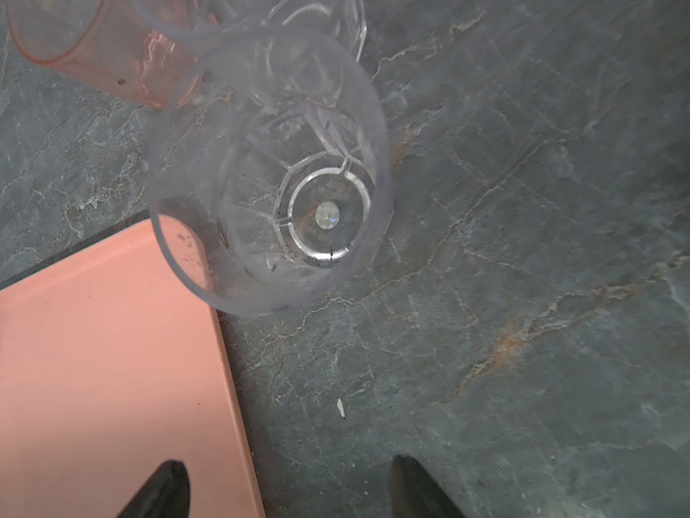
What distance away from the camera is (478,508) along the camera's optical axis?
0.577 feet

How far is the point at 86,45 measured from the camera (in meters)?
0.146

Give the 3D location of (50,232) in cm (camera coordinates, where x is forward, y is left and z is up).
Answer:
(24.9, 23.2, 2.0)

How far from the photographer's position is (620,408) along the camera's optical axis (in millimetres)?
165

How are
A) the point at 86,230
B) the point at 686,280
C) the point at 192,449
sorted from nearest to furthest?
the point at 686,280
the point at 192,449
the point at 86,230

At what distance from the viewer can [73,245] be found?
243 mm

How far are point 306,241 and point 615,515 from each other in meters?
0.173

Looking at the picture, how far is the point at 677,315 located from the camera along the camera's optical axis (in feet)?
0.534

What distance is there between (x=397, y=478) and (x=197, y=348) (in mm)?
157

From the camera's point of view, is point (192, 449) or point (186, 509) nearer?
point (186, 509)

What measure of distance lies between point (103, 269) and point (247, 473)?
16.2 cm

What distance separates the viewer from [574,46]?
17.4 centimetres

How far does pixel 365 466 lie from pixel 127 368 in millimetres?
166

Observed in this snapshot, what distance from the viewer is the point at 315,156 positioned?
199mm

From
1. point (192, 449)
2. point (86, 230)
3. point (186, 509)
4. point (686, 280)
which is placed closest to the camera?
point (186, 509)

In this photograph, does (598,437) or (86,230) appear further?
(86,230)

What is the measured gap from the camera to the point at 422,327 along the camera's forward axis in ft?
0.604

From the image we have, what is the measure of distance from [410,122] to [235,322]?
0.140m

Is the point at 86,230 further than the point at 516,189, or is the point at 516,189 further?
the point at 86,230

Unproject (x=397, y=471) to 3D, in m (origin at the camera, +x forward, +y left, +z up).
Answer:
(0.095, -0.013, -0.052)

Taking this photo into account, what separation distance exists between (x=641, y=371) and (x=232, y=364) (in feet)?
0.627

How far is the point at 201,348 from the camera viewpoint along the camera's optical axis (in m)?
0.209

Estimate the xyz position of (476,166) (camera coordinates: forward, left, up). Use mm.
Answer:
(181, -59, 40)
